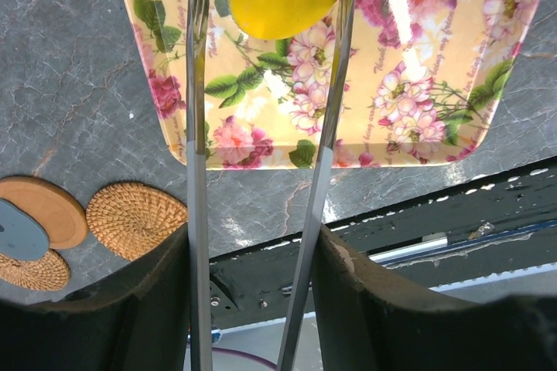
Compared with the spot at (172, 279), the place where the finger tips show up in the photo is higher.
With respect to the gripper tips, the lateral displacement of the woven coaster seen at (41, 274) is 24.1 centimeters to the left.
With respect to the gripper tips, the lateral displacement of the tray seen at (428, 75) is 10.9 centimeters to the right.
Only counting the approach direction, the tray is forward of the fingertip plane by 10.2 centimeters.
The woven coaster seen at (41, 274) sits 37.5 centimeters from the camera.
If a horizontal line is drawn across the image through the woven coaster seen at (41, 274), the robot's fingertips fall above it.
